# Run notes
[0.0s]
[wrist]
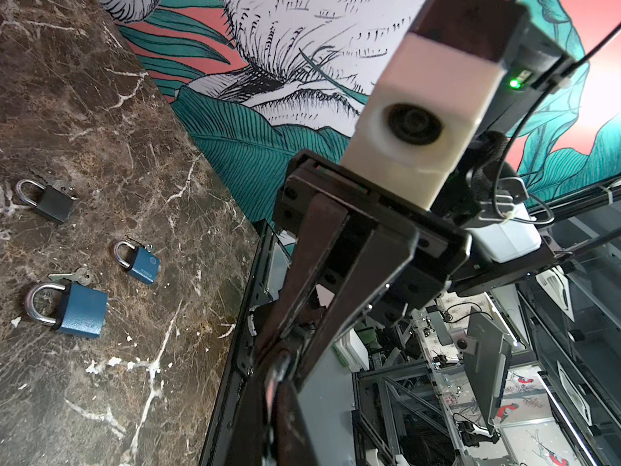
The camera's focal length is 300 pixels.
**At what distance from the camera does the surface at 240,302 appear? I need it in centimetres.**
approximately 55.3 cm

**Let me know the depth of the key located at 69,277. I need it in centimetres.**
approximately 27.7 cm

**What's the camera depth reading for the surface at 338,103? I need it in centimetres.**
approximately 64.7 cm

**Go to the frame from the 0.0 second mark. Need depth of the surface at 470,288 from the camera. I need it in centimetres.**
approximately 45.9 cm

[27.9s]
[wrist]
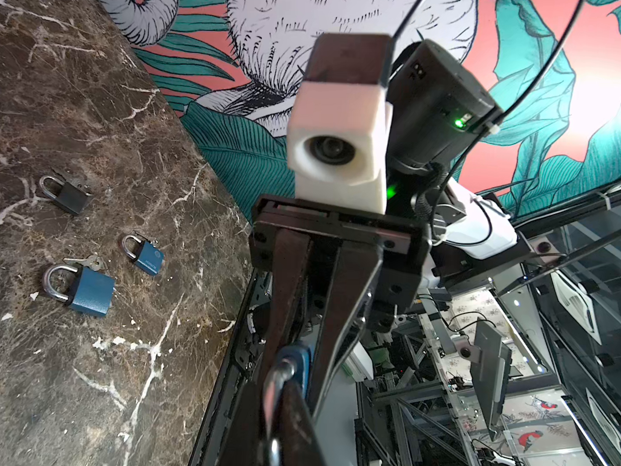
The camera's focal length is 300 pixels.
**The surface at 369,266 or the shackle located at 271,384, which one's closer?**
the shackle located at 271,384

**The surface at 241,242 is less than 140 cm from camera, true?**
yes

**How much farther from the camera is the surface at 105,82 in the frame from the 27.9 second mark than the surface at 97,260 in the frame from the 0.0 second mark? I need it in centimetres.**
14.3 cm

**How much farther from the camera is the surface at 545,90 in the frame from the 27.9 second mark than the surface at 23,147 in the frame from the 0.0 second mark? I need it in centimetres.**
37.9 cm

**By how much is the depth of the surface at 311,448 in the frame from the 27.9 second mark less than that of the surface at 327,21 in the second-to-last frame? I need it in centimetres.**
50.4 cm

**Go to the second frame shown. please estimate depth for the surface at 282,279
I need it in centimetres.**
approximately 15.0 cm

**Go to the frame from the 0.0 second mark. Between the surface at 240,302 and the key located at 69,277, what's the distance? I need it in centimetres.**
approximately 30.9 cm

